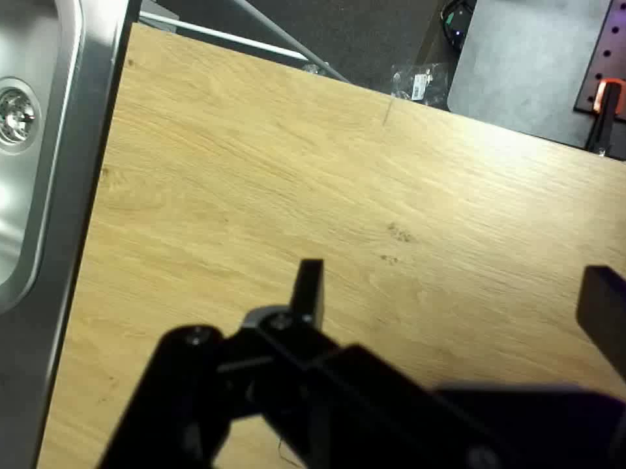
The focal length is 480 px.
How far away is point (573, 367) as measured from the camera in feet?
1.287

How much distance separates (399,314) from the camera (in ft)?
1.430

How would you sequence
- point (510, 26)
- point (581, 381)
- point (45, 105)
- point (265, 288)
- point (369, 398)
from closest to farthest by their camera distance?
point (369, 398)
point (581, 381)
point (265, 288)
point (510, 26)
point (45, 105)

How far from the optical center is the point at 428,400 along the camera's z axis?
0.081m

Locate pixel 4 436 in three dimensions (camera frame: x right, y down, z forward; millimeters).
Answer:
(-363, 239, 599)

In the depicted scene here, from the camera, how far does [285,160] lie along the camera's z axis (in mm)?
454

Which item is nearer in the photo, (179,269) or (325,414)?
(325,414)

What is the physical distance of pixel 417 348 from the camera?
1.422 ft

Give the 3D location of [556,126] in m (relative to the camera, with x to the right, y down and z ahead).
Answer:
(0.267, -0.119, 0.506)

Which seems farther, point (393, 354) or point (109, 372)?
point (109, 372)

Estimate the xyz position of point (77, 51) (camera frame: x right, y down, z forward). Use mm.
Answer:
(-231, -181, 495)

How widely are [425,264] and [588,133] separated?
0.819 feet

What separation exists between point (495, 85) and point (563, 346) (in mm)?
295

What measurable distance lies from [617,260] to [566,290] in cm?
4.7

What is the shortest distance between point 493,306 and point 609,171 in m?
0.145

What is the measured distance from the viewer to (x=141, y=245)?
0.511m

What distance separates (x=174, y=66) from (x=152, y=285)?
0.728 feet

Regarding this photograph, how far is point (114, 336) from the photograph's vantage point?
1.749ft

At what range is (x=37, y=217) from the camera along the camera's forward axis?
520 mm

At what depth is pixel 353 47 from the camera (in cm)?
127.5

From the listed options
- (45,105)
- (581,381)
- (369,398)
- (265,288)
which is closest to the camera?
(369,398)

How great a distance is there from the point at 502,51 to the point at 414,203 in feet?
0.769
